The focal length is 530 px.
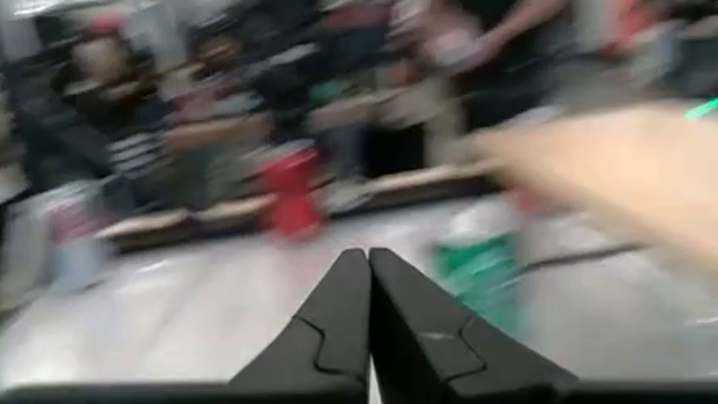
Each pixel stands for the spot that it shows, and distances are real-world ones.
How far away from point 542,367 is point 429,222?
2.128 ft

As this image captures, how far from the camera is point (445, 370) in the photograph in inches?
2.48

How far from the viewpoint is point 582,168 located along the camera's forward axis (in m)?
0.361

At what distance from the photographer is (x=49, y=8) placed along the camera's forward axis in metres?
2.863

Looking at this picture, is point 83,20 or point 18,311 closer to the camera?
point 18,311

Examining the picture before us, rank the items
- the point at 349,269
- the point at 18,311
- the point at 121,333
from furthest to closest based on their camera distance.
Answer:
the point at 18,311 → the point at 121,333 → the point at 349,269

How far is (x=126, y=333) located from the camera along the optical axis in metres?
0.504

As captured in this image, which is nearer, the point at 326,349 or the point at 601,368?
the point at 326,349

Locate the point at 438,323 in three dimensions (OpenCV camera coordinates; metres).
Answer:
(0.011, 0.017, 0.074)

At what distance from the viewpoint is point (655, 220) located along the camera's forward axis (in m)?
0.263

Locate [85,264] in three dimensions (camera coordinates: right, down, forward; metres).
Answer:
(-0.346, 0.079, 0.635)

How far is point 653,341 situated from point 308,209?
1.380 feet

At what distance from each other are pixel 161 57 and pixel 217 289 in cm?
300.7

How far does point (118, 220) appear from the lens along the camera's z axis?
0.807 meters

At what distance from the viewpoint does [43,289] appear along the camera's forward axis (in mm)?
641

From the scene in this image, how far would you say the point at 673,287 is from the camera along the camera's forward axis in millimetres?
472

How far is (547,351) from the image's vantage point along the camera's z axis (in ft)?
1.328

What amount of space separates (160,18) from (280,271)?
3.029 metres

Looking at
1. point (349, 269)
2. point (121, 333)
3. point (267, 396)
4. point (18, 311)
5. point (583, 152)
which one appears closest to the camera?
point (267, 396)

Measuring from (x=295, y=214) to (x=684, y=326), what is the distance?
0.442 meters

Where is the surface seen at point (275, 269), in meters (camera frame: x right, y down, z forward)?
(-0.100, 0.080, 0.617)

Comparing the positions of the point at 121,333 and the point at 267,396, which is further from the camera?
the point at 121,333

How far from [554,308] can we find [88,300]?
50.1cm
